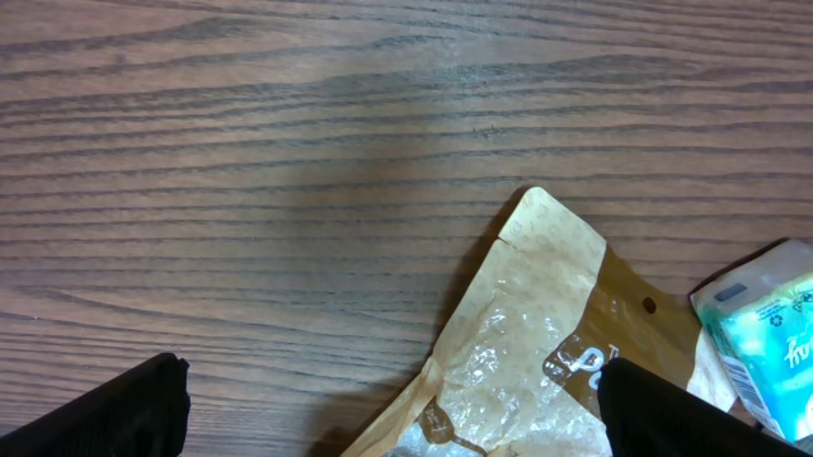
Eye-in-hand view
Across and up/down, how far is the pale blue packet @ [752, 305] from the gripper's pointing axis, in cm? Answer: To center the pale blue packet @ [752, 305] on the tool axis, the gripper moves 14.1 cm right and 2.6 cm down.
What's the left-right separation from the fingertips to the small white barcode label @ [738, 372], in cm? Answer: Roughly 14.8 cm right for the small white barcode label @ [738, 372].
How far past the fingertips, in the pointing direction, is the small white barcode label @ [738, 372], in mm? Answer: About 66 mm along the axis.
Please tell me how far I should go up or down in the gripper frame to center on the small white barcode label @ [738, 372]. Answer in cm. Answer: For the arm to point straight at the small white barcode label @ [738, 372], its up/down shift in the gripper frame is 6.2 cm down.
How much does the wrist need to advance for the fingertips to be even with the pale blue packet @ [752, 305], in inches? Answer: That'd be 2.6 in.
